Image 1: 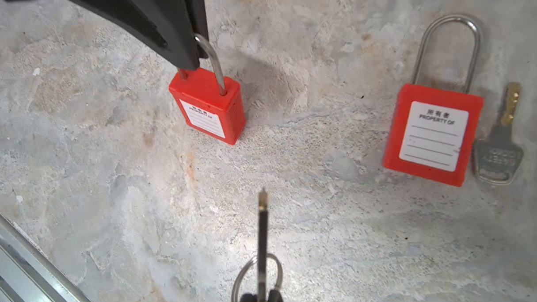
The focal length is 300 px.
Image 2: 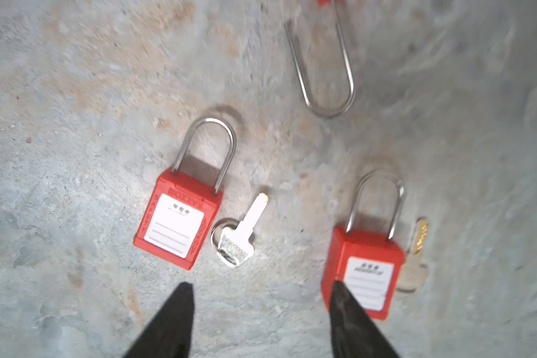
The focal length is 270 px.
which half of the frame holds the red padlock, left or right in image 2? left
